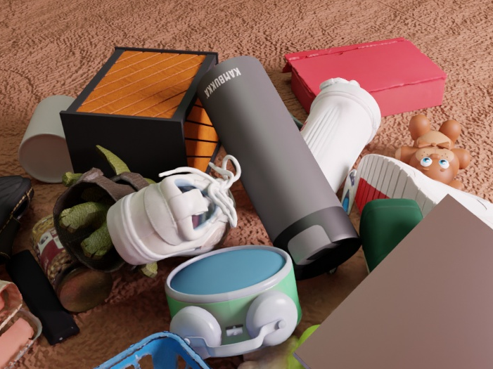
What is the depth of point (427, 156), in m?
0.78
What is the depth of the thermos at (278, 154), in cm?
69.3
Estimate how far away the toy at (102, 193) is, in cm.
66.7
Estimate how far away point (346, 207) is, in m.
0.76
